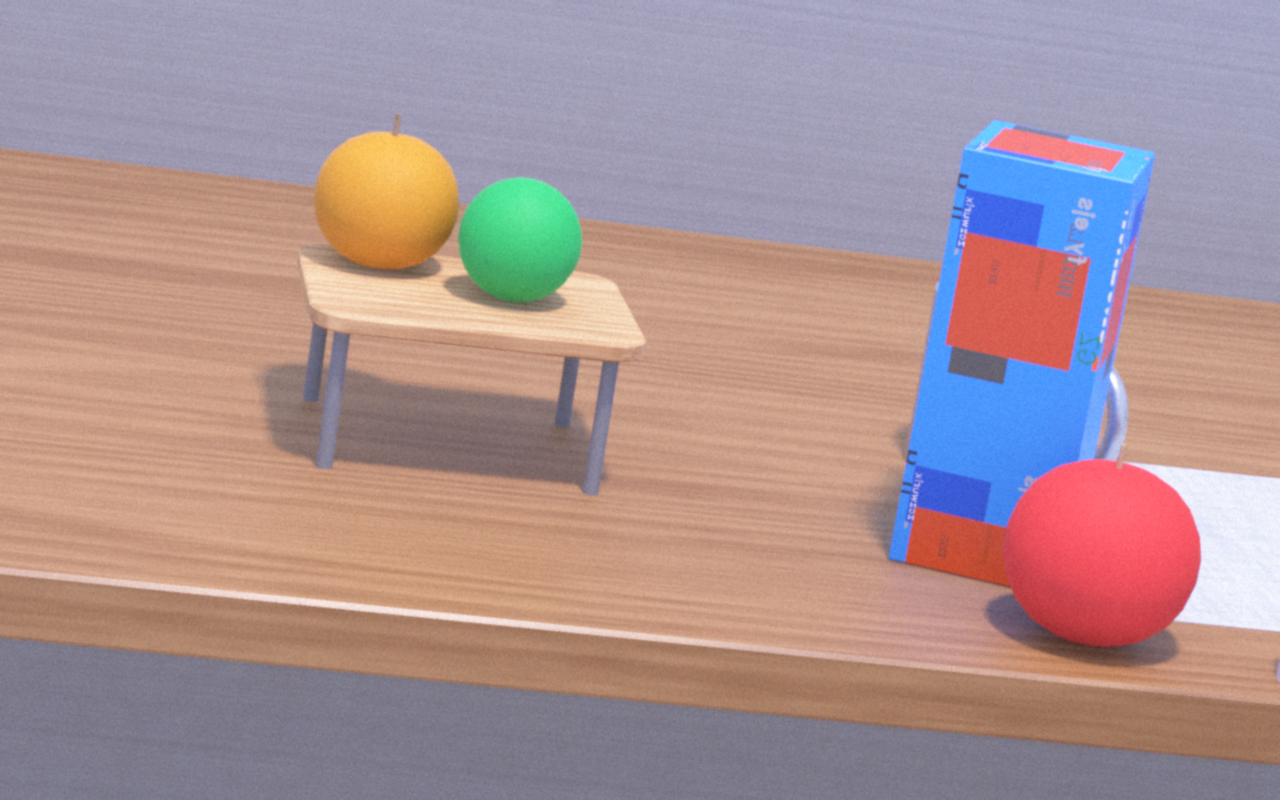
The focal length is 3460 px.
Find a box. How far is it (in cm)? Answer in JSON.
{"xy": [1017, 337], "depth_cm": 150.7}
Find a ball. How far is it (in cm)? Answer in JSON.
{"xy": [520, 240], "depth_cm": 155.4}
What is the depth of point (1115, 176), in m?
1.48
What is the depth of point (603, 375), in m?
1.56
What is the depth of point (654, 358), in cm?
180.9
